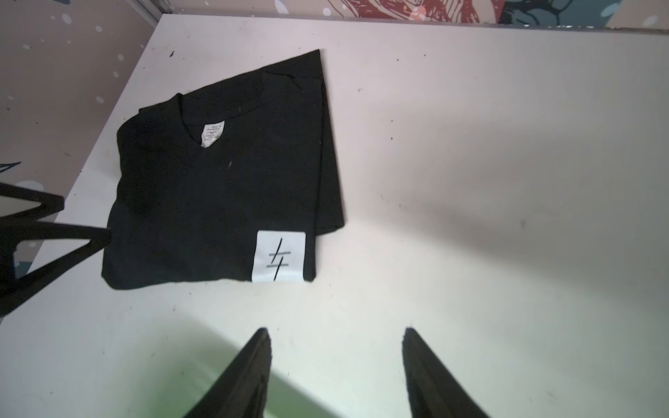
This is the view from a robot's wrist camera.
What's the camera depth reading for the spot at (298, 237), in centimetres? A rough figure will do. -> roughly 21 centimeters
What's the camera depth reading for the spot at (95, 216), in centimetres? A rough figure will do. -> roughly 31 centimeters
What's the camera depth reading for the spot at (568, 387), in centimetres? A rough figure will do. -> roughly 15 centimeters
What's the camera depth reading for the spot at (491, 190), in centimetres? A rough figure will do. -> roughly 19 centimeters
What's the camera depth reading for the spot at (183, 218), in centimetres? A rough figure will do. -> roughly 25 centimeters
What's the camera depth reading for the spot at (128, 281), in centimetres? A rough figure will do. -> roughly 26 centimeters
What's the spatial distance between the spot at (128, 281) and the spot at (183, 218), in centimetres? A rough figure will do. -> roughly 10 centimeters
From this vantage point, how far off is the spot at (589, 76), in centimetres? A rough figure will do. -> roughly 20 centimeters
